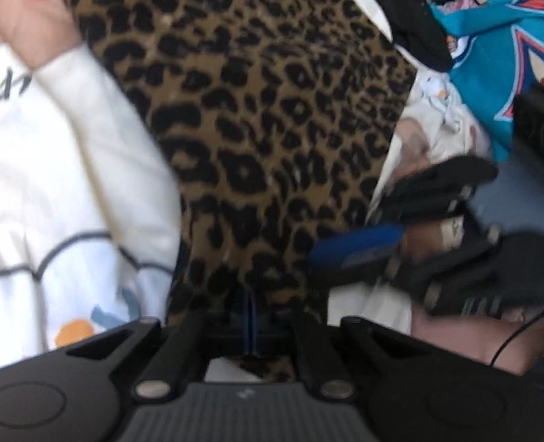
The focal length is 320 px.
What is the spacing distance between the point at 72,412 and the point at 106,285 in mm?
92

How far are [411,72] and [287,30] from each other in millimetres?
174

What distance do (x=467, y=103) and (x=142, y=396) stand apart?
61.2cm

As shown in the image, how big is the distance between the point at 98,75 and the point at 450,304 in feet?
0.741

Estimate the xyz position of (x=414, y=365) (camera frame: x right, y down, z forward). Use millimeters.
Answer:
(35, 35, 65)

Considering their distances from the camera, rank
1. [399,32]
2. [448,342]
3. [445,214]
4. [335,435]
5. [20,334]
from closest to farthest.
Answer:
[335,435], [20,334], [445,214], [448,342], [399,32]

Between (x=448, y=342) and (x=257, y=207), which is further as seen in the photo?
(x=448, y=342)

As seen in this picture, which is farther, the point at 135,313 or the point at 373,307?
the point at 373,307

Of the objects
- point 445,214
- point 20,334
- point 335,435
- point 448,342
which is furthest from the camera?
point 448,342

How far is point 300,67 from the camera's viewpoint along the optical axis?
0.196 metres

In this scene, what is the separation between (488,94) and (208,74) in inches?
20.29

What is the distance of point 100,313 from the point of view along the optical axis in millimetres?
128

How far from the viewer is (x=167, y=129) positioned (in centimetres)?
13.8

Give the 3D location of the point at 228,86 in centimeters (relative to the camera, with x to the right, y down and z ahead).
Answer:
(-2.3, -7.4, 16.0)

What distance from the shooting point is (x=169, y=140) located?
0.139 metres

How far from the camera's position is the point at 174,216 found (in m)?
0.155

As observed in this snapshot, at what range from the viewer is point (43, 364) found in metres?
0.056

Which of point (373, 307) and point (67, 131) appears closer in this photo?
point (67, 131)

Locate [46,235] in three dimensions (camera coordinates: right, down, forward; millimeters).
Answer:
(-105, 7, 119)

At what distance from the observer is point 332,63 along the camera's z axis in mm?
222

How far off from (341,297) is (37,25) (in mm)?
265

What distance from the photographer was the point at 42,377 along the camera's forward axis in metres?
0.051

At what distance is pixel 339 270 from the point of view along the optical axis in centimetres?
17.8
